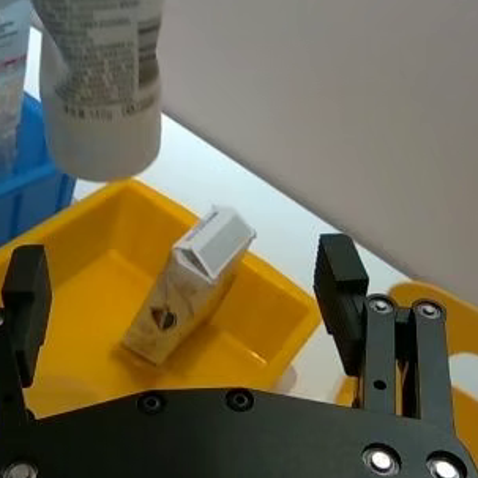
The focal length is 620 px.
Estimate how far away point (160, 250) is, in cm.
47.9
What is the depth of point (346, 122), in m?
0.584
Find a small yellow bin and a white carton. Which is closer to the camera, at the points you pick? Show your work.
Small yellow bin: at (109, 245), depth ~ 50.4 cm
White carton: at (193, 284), depth ~ 37.3 cm
Depths: 37.3 < 50.4
Closer to the camera: white carton
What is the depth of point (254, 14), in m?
0.602
